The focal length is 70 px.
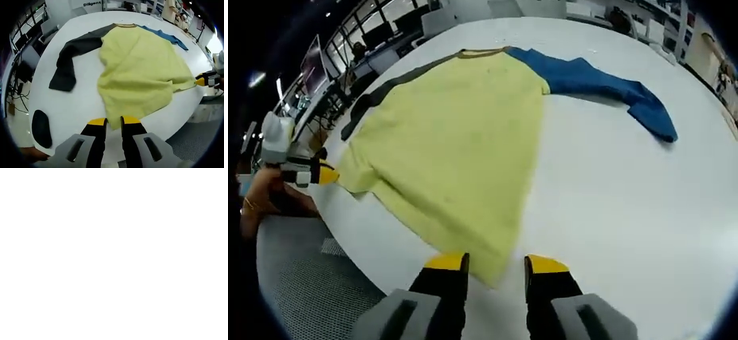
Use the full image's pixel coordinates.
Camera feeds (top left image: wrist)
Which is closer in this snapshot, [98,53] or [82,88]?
[82,88]

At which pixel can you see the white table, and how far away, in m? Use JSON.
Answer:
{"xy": [82, 105], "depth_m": 0.134}

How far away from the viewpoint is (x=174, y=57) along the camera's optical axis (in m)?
0.20

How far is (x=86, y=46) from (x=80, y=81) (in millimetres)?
125

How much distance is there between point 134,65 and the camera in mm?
157

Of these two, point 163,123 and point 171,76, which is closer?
point 163,123

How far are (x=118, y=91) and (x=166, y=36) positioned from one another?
44.7 centimetres

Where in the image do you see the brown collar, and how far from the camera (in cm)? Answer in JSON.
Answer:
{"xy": [125, 25], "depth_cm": 29.6}

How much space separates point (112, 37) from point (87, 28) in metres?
0.19

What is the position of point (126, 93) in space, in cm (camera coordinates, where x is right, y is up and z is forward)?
(2.4, -1.8, 13.3)

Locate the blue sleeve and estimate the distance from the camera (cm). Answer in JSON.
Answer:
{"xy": [166, 35], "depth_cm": 28.8}

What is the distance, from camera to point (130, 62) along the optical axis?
159 mm

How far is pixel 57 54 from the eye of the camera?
0.674ft

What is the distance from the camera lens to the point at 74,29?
0.31m

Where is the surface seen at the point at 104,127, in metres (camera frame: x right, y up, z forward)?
(-0.012, -0.055, 0.081)

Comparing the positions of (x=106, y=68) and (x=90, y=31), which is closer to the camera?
(x=106, y=68)

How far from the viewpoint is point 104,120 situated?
97mm

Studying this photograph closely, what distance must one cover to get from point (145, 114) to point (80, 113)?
0.412 feet

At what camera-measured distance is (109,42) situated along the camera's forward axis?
0.21m

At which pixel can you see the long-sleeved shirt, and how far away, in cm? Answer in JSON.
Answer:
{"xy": [140, 66], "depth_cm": 15.9}

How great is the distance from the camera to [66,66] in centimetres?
16.7
